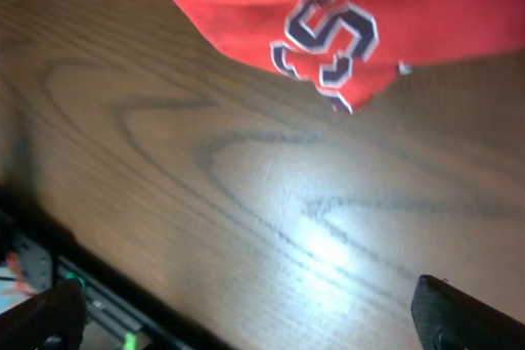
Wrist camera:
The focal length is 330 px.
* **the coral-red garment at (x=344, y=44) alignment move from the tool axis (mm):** right: 48 / up: 65
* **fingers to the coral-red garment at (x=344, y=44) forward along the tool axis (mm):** 107
